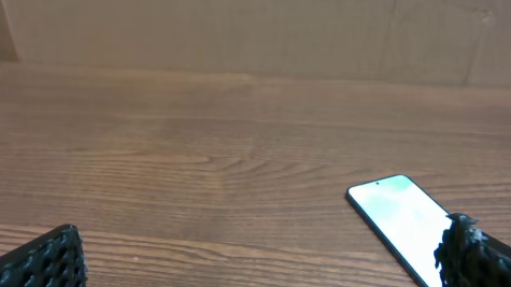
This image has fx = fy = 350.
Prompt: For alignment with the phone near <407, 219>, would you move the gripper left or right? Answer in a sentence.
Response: To grasp the phone near <407, 219>, the jaws have to slide right.

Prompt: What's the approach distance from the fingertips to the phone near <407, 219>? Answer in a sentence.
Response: The approach depth from the fingertips to the phone near <407, 219> is about 17.5 cm.

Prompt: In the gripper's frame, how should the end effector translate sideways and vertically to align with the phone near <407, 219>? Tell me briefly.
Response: It's 14.3 cm right and 15.0 cm down.

